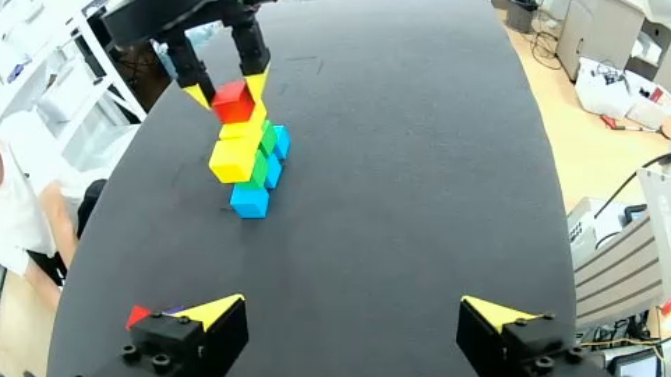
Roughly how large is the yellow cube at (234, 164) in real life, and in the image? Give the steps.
Physical span ≈ 4.1 cm
Edge pixels: (234, 138), (234, 182)
Span in the image = 182 - 138 = 44 px
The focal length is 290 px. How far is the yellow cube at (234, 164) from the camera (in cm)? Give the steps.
Depth = focal length * physical span / span in the image = 290 * 4.1 / 44 = 27.0 cm
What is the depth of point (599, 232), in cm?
59.0
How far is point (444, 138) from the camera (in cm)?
34.1
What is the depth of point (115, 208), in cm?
34.9
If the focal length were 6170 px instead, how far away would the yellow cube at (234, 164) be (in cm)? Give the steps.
Depth = focal length * physical span / span in the image = 6170 * 4.1 / 44 = 574.9 cm
